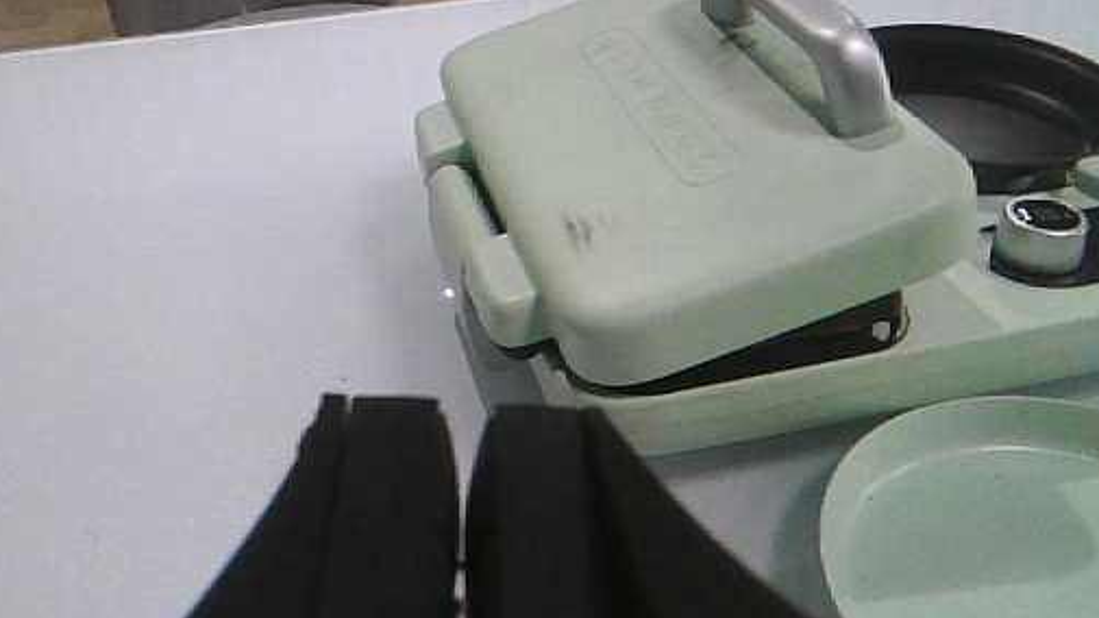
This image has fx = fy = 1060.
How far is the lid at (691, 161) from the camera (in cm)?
43.6
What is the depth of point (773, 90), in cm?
45.1
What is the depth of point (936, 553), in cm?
39.3
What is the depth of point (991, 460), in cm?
42.8
